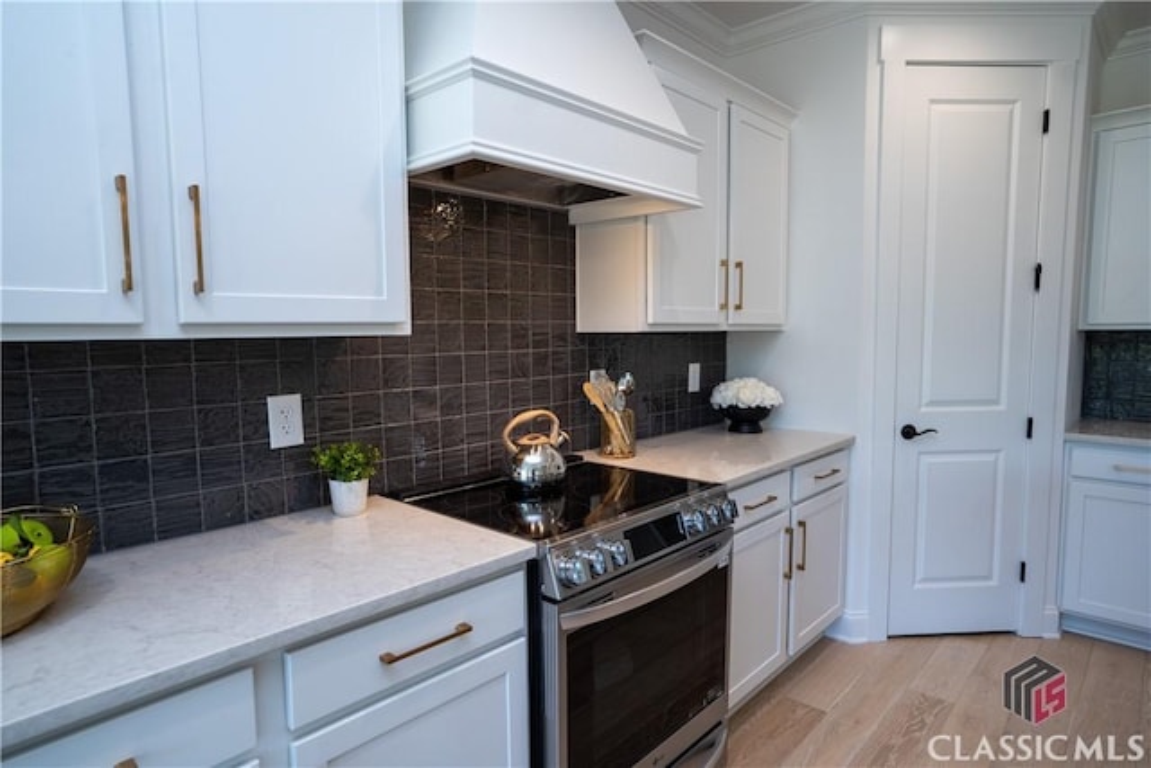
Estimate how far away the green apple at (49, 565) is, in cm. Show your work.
Opposite edges: (26, 562), (71, 562)
True span ≈ 6.8 cm
Apparent span = 71 − 26 = 45 px
Focal length ≈ 660 px
Depth = focal length × true span ÷ apparent span = 660 × 6.8 ÷ 45 = 99.7 cm
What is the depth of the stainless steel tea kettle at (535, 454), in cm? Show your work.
Opposite edges: (534, 408), (534, 490)
True span ≈ 22.5 cm
Apparent span = 490 − 408 = 82 px
Depth = focal length × true span ÷ apparent span = 660 × 22.5 ÷ 82 = 181.1 cm
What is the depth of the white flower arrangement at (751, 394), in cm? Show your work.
Opposite edges: (710, 398), (783, 398)
True span ≈ 30.6 cm
Apparent span = 783 − 710 = 73 px
Depth = focal length × true span ÷ apparent span = 660 × 30.6 ÷ 73 = 276.7 cm
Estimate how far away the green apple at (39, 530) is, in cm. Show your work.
Opposite edges: (21, 532), (52, 533)
True span ≈ 5.0 cm
Apparent span = √((52 − 21)² + (533 − 532)²) = 31 px
Depth = focal length × true span ÷ apparent span = 660 × 5.0 ÷ 31 = 106.5 cm
